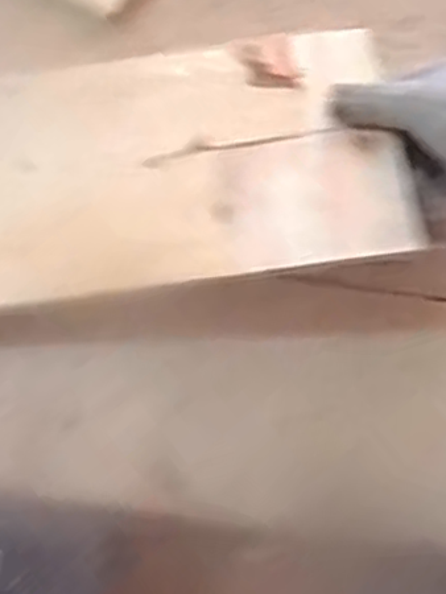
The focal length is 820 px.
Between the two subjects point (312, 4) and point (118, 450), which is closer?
point (118, 450)

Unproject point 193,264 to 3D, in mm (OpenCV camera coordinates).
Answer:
(-19, -21, 527)

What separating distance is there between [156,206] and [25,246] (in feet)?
0.29

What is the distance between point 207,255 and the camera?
0.53 m

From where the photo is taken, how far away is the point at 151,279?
52.5cm

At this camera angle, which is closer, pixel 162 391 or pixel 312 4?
pixel 162 391

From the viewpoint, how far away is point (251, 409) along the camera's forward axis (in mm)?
528

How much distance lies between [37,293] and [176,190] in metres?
0.11

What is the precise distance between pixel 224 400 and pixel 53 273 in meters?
0.14

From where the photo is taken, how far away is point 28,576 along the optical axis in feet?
1.62

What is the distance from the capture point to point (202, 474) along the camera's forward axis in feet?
1.70

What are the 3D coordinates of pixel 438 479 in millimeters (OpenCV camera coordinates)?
(131, 111, 528)

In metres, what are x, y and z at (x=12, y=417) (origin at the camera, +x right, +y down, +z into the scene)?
(-0.130, 0.074, 0.510)

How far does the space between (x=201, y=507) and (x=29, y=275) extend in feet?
0.58

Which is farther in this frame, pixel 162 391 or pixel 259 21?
pixel 259 21

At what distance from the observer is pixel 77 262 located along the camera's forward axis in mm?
522

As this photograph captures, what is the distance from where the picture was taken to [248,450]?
1.721ft

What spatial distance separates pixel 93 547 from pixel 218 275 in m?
0.18

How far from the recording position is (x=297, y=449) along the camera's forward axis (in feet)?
1.73

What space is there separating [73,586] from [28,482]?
65 mm

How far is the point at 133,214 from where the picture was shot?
528mm
